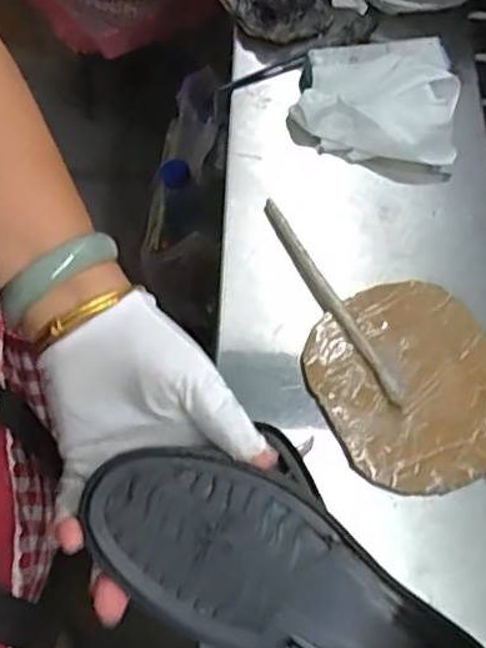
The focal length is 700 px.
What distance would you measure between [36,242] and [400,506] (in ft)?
1.033

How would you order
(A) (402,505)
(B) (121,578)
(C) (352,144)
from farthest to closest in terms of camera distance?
(C) (352,144) → (A) (402,505) → (B) (121,578)

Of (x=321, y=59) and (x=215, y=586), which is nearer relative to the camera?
(x=215, y=586)

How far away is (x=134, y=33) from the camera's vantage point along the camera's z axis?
1.238 metres

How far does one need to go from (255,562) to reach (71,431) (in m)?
0.107

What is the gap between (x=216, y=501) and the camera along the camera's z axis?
0.340m

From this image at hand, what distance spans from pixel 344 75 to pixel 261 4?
110 millimetres

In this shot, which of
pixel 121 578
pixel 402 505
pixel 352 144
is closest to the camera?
pixel 121 578

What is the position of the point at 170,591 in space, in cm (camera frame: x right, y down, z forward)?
(-3.3, 12.1, 33.4)

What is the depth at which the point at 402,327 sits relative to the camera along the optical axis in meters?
0.547

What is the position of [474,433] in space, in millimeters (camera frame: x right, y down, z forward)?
(166, 77, 519)

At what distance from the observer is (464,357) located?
21.28 inches

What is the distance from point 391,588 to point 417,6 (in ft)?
1.846

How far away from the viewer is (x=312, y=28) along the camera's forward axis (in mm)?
669

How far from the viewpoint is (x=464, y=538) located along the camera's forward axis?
507mm

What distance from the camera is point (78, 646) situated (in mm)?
1114

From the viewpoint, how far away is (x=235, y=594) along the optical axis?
0.338m

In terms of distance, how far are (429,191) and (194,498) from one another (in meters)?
0.399

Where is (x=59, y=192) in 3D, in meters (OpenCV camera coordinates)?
(-0.098, -0.070, 0.366)

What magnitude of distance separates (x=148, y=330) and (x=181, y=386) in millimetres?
33

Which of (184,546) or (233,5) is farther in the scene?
(233,5)

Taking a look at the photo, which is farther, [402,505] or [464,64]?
[464,64]

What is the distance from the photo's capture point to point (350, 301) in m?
0.555
